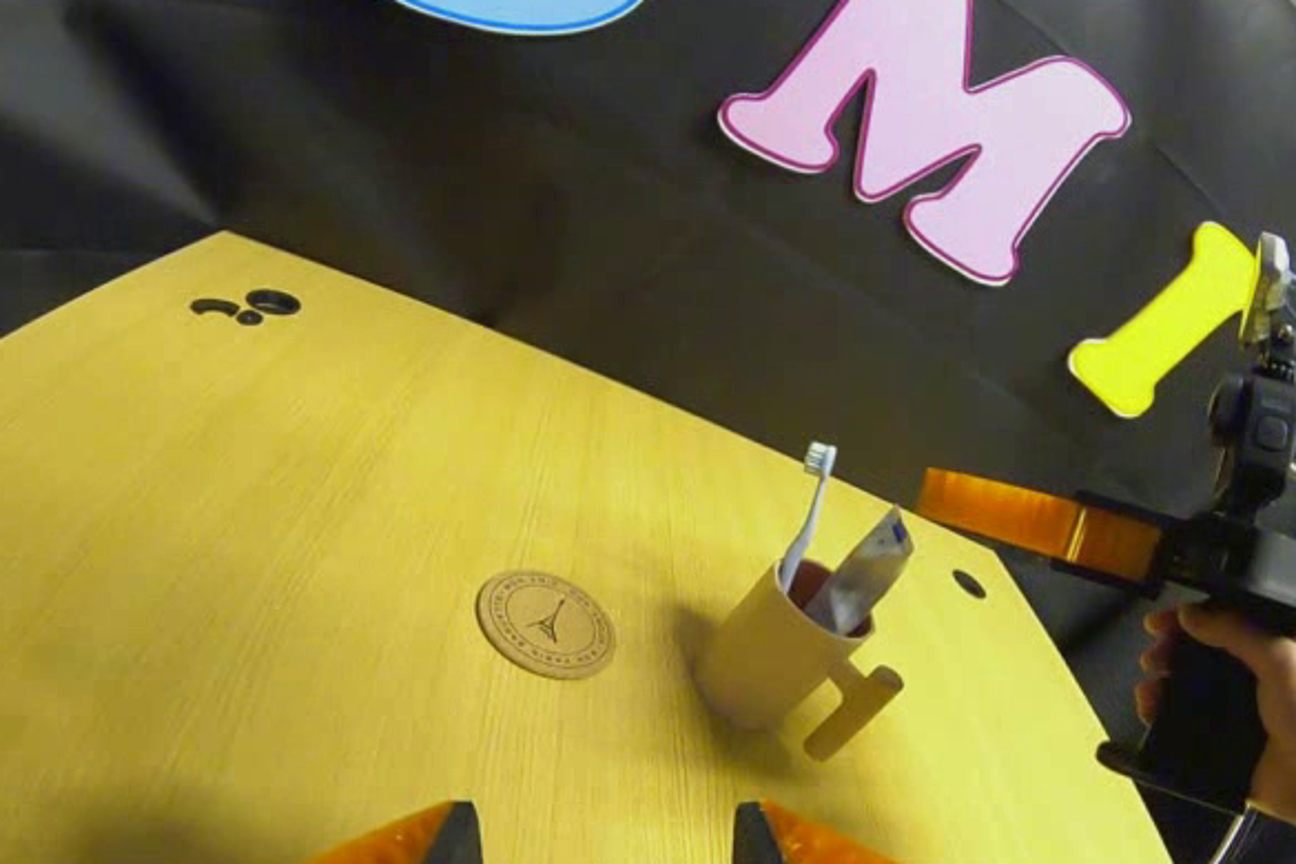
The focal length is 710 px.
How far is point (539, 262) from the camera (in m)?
0.663
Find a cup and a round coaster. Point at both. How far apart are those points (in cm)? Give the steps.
Cup: pixel (776, 654), depth ≈ 39.5 cm
Round coaster: pixel (546, 621), depth ≈ 42.6 cm
Difference across the image ≈ 13.7 cm
Depth difference = 42.6 − 39.5 = 3.1 cm
Straight-line distance = √(difference across the image² + depth difference²) = √(13.7² + 3.1²) = 14.0 cm
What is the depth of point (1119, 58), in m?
0.454
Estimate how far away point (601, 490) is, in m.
0.580
